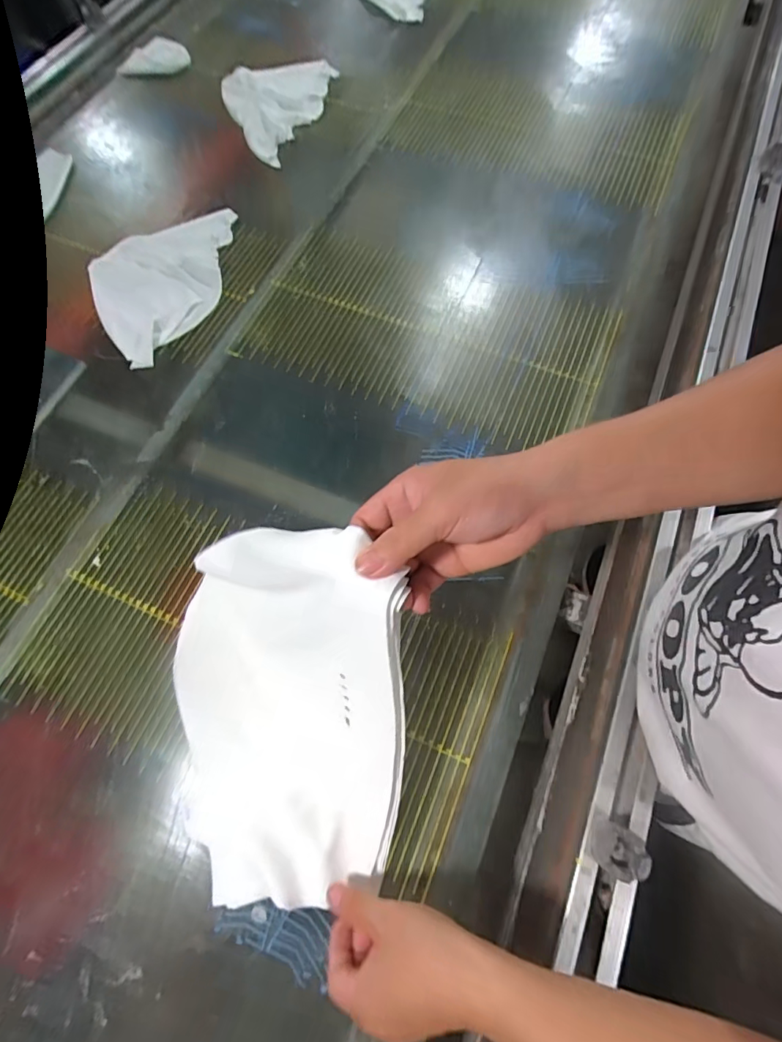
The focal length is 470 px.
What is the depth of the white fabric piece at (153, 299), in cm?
72.6
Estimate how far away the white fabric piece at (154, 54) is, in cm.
98.1
